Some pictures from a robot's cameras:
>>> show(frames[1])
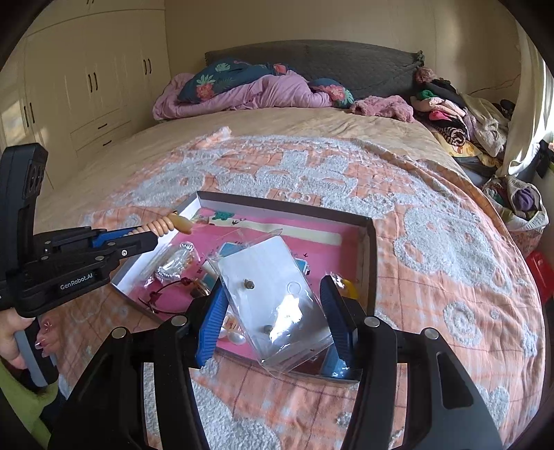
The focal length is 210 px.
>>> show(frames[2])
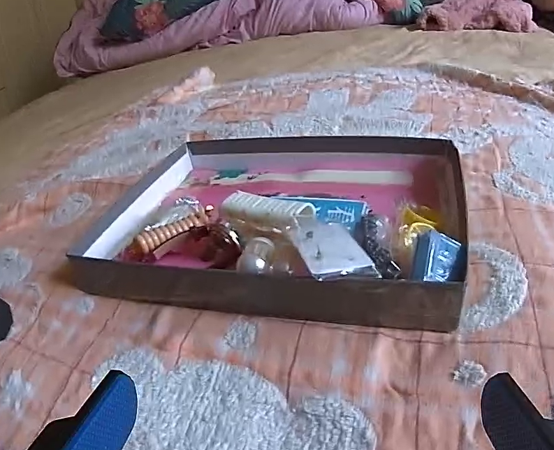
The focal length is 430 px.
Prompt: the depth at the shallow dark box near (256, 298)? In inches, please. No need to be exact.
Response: 11 in

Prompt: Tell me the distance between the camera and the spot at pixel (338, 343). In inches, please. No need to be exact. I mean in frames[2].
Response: 10 in

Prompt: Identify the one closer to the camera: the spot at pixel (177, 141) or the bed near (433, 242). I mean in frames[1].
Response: The bed near (433, 242)

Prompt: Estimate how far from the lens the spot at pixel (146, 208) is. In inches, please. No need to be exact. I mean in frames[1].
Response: 15 in

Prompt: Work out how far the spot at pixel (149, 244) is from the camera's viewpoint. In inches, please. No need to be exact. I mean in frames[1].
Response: 7 in

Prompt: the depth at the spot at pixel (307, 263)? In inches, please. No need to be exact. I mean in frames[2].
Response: 11 in

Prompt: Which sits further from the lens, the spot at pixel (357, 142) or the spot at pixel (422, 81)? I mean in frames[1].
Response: The spot at pixel (422, 81)

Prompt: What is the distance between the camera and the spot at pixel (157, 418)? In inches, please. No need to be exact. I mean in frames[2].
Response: 9 in

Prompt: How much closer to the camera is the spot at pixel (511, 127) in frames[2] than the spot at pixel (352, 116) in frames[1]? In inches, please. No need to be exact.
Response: 21 in

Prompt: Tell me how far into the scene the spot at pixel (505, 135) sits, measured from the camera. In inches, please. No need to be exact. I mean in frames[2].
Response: 19 in

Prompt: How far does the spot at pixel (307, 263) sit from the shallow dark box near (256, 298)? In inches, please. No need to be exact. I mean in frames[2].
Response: 2 in

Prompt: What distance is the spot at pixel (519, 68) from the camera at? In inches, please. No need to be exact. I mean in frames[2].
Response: 31 in

